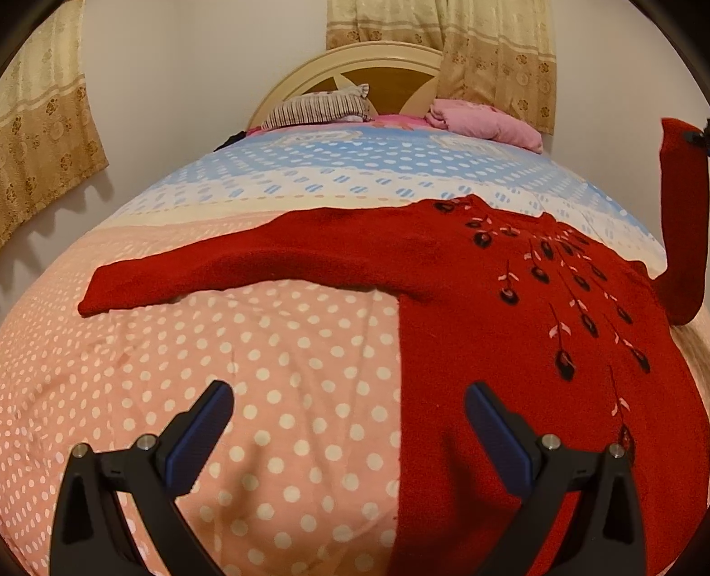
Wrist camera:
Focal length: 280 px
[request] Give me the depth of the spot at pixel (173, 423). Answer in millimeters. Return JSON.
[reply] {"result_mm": 68}
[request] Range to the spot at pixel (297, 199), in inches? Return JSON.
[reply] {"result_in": 16.0}
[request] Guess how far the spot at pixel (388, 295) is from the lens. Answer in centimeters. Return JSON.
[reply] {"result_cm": 23.2}
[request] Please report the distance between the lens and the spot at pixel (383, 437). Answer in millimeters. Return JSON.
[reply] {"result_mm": 138}
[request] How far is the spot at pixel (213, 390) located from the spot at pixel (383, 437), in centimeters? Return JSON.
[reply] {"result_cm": 9.6}
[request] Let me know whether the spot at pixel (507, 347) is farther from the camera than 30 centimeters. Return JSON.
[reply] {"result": false}
